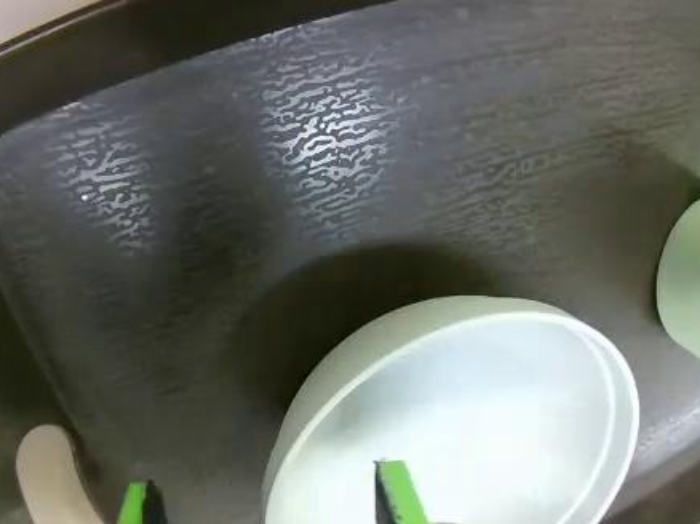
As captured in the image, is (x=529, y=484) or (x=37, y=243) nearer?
(x=37, y=243)

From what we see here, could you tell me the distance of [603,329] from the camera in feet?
0.700

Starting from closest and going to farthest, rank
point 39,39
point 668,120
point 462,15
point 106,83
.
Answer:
point 39,39
point 106,83
point 462,15
point 668,120

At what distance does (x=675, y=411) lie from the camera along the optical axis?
24.4 cm

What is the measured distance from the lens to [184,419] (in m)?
0.179

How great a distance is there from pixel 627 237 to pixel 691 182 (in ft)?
0.130

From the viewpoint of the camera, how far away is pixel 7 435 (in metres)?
0.144

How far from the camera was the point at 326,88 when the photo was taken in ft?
0.519

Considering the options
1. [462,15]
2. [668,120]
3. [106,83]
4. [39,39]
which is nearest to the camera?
[39,39]

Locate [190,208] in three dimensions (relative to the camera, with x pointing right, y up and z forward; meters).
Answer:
(-0.045, 0.015, 0.159)

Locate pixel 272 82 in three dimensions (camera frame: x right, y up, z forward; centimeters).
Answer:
(-2.1, 5.0, 15.4)

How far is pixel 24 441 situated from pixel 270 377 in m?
0.081

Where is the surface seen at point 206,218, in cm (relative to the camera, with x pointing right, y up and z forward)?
(-4.0, 1.3, 16.1)

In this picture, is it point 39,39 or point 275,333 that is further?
point 275,333

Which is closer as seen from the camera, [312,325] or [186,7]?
[186,7]

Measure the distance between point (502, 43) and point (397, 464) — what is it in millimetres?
126

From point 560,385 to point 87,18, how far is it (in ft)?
0.523

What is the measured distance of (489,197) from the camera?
182 mm

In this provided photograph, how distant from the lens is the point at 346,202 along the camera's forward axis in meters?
0.170

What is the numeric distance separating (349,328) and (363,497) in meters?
0.054

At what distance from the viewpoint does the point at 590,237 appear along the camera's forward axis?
0.649 ft

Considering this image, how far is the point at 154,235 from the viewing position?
15.8 centimetres
